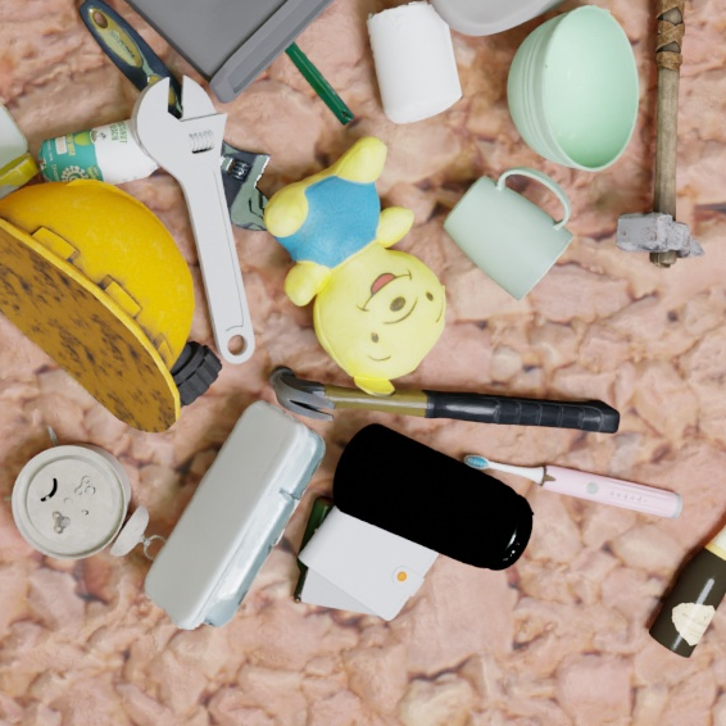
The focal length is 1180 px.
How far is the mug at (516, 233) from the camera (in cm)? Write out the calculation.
Edge pixels: (551, 178), (475, 265)
Real size across the view ≈ 10.8 cm
Apparent size = √((551 - 475)² + (265 - 178)²) = 116 px
Depth = focal length · real size / apparent size = 1180 · 10.8 / 116 = 109.9 cm
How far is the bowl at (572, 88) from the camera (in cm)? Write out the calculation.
Edge pixels: (581, 5), (580, 170)
Real size across the view ≈ 15.4 cm
Apparent size = √((581 - 580)² + (170 - 5)²) = 165 px
Depth = focal length · real size / apparent size = 1180 · 15.4 / 165 = 110.1 cm
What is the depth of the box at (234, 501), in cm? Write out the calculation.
Edge pixels: (296, 418), (174, 625)
Real size across the view ≈ 21.5 cm
Apparent size = √((296 - 174)² + (625 - 418)²) = 240 px
Depth = focal length · real size / apparent size = 1180 · 21.5 / 240 = 105.7 cm
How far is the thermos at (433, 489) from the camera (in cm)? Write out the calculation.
Edge pixels: (339, 459), (529, 540)
Real size across the view ≈ 19.3 cm
Apparent size = √((529 - 339)² + (540 - 459)²) = 207 px
Depth = focal length · real size / apparent size = 1180 · 19.3 / 207 = 110.0 cm
